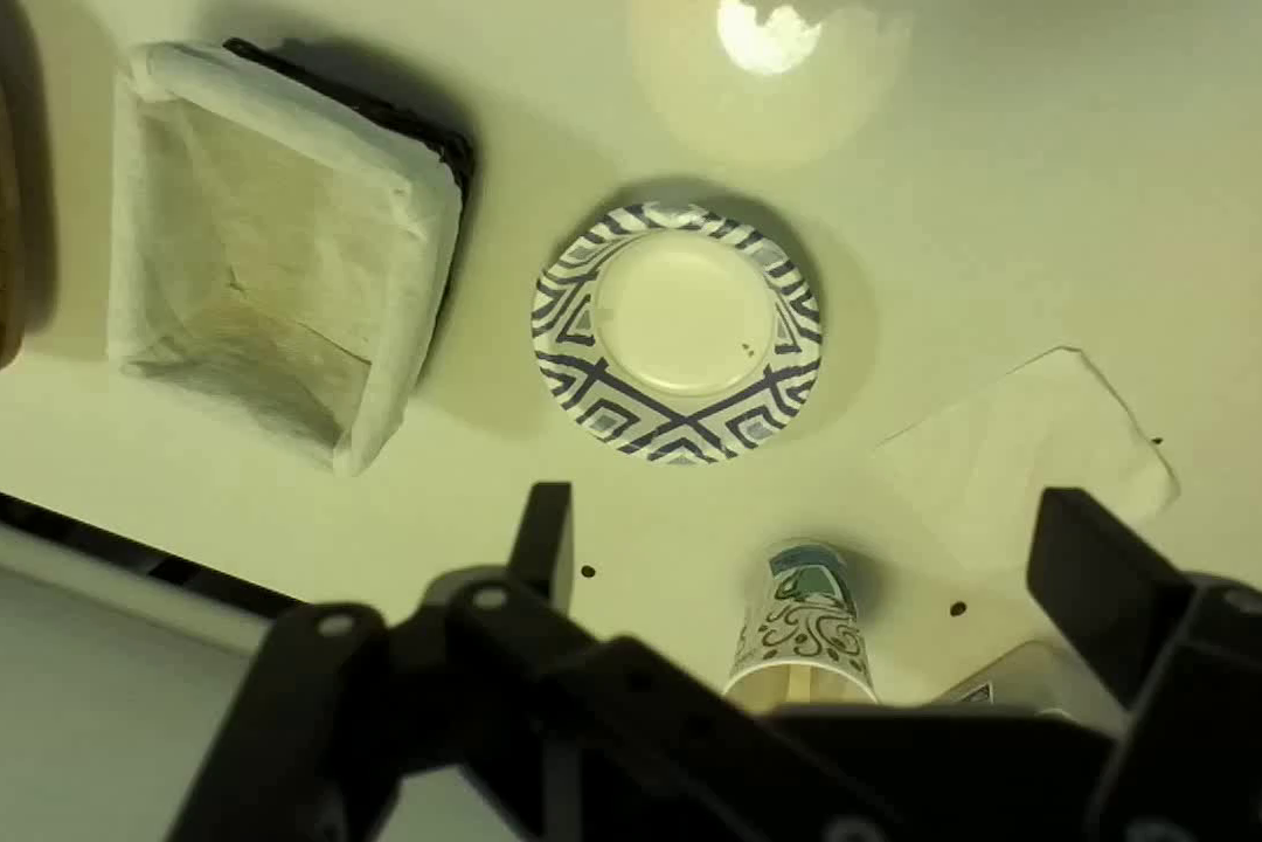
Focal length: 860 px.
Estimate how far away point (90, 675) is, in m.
0.657
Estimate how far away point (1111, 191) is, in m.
0.396
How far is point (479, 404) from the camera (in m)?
0.532
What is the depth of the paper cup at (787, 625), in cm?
50.0
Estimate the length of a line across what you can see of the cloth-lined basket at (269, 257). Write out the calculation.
Physical size ≈ 16.0 cm
Edge pixels: (113, 179), (437, 319)
Size in pixels = √((437 - 113)² + (319 - 179)²) = 353 px
